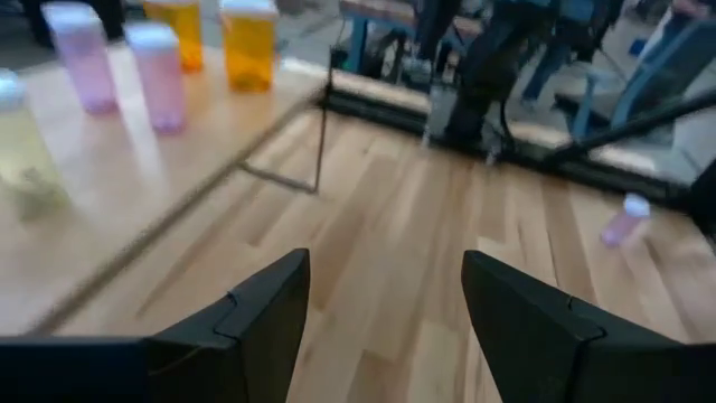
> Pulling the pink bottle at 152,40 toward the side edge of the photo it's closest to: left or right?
Left.
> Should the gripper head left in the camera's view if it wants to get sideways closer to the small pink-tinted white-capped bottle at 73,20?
Yes.
